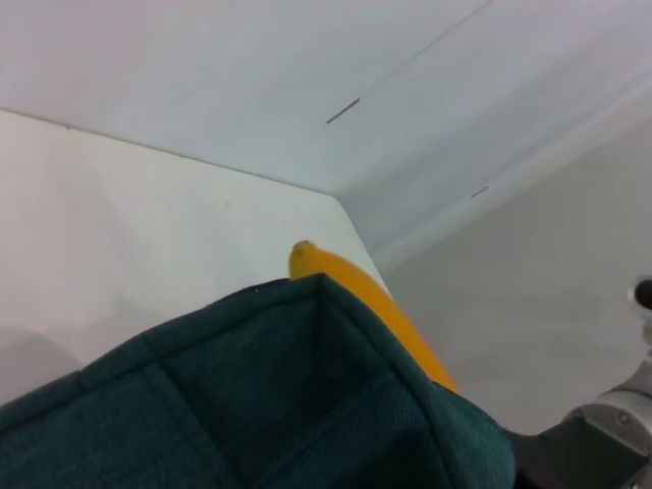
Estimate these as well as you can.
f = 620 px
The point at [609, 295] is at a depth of 144.1 cm.
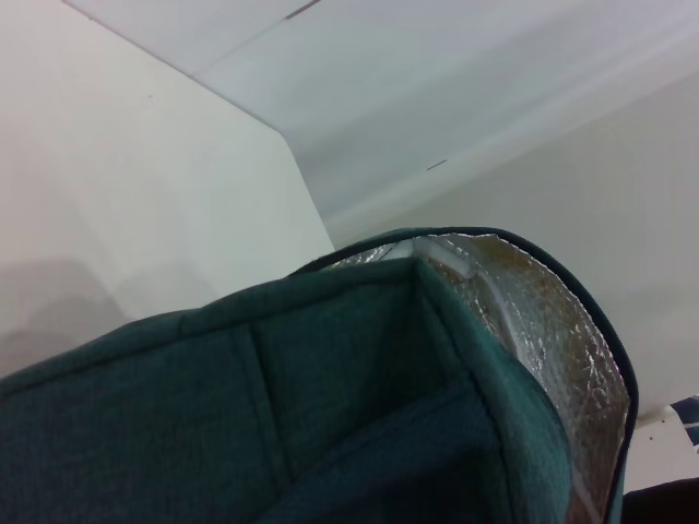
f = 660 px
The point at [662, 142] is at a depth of 134.0 cm.
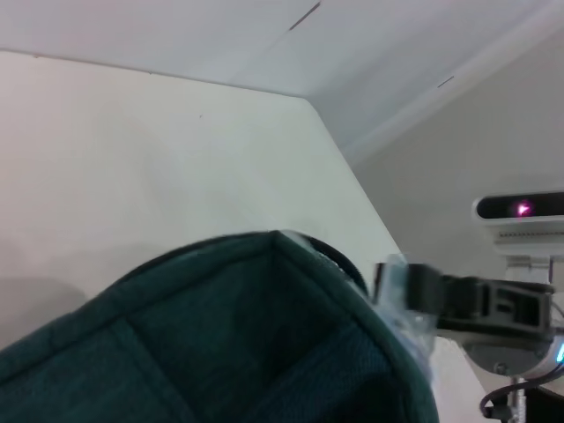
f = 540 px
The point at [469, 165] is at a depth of 144.9 cm.
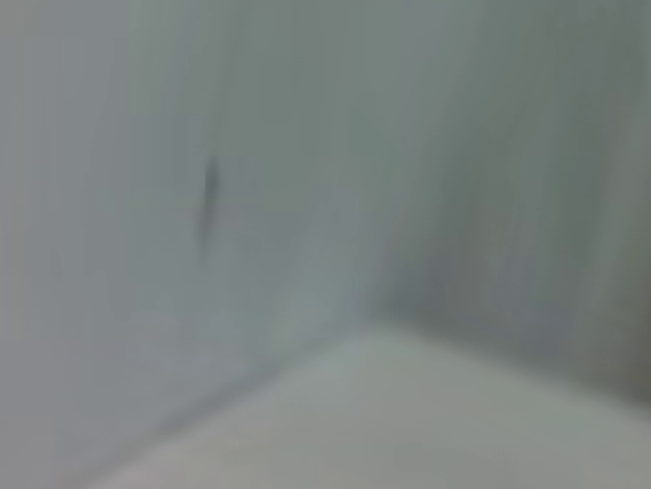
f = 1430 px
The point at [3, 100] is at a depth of 52.2 cm.
